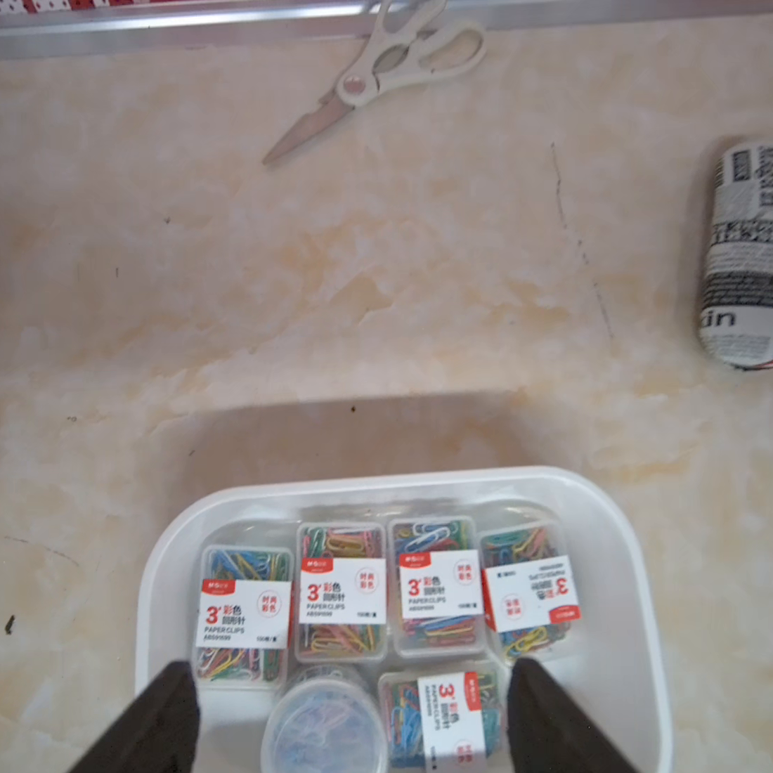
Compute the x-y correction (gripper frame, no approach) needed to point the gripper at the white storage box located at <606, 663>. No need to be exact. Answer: Move 6 in right and 6 in down.
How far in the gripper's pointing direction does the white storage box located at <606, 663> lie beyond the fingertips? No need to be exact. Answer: About 4 in along the axis.
